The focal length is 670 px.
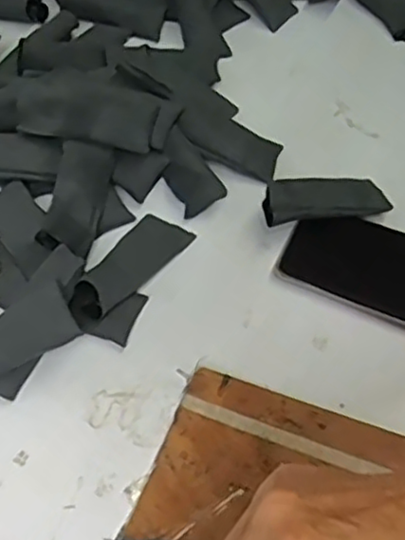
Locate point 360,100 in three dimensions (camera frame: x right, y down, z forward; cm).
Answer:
(14.2, -15.2, 58.1)

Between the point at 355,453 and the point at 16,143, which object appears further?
the point at 16,143

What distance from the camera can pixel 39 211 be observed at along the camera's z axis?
1.697 feet

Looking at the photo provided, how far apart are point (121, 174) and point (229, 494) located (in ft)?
0.838

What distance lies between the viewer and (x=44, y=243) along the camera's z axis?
1.613 feet

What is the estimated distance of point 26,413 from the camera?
45.1cm

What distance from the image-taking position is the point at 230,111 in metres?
0.581

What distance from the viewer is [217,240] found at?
0.522 m

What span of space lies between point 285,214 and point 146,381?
0.157 m

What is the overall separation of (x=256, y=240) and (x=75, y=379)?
6.69 inches

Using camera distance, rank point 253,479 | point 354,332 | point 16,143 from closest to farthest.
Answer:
point 253,479 → point 354,332 → point 16,143

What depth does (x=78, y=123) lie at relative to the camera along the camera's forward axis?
512 mm

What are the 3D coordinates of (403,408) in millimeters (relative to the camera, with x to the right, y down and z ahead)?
(135, 93, 442)

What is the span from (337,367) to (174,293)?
0.428ft

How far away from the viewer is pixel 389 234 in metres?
0.507

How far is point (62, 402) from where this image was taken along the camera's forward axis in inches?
17.85

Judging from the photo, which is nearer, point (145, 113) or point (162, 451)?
point (162, 451)

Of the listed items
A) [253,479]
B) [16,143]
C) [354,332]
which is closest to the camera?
[253,479]

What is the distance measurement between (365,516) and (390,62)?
47.9 cm

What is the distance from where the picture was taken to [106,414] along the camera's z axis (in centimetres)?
45.1

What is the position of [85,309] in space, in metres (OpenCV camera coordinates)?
(-0.080, 0.027, 0.471)

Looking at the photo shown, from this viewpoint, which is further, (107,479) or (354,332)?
(354,332)

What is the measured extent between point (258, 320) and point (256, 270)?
0.144 ft
